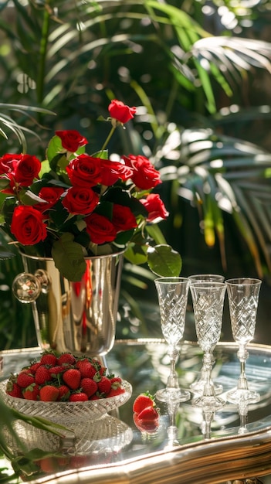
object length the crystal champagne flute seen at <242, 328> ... 0.21 m
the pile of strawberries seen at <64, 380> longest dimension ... 0.18 m
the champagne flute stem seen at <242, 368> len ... 0.07 m
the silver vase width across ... 0.20 m
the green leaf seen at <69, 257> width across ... 0.05 m
